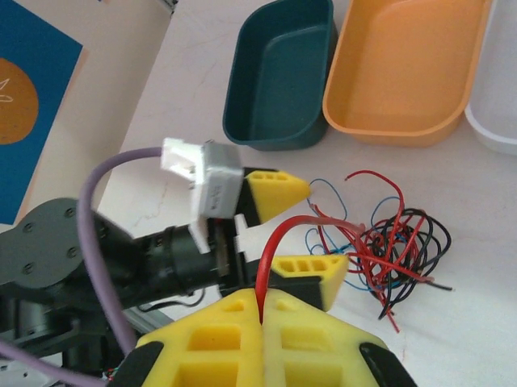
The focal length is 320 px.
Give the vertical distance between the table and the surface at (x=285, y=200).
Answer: 0.145 metres.
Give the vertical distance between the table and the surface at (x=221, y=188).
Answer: 0.260 metres.
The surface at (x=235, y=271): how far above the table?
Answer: 0.217 metres.
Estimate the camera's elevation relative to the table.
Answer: 0.422 metres.
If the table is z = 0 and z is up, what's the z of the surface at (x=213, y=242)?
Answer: 0.232 metres.
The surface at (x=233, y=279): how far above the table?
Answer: 0.220 metres.
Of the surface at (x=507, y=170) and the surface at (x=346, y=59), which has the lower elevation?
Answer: The surface at (x=507, y=170).
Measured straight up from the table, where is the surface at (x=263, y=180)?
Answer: 0.176 metres.
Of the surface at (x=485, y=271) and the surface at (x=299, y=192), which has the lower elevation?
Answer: The surface at (x=485, y=271).
